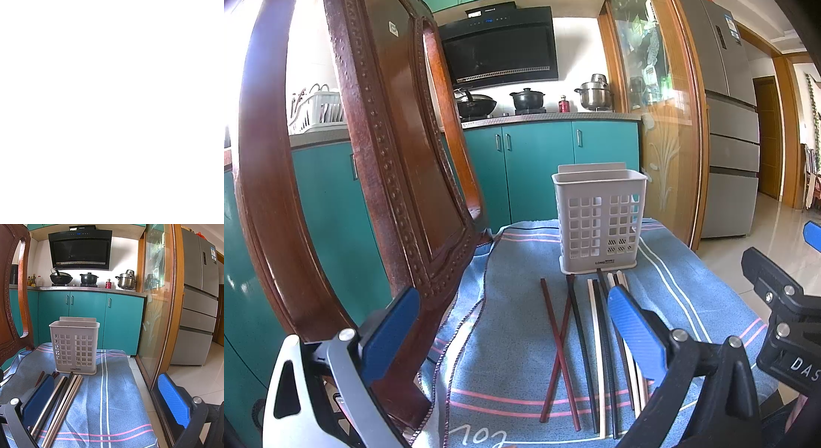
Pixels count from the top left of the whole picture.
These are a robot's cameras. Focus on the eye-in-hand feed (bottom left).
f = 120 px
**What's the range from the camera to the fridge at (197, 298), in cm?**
114.3 centimetres

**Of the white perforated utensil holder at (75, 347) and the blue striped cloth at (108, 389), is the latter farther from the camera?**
No

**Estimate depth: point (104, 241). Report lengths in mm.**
1299 millimetres

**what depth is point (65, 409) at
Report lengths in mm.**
210 millimetres

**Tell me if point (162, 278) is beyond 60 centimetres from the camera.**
Yes

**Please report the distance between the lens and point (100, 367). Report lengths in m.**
0.396 metres

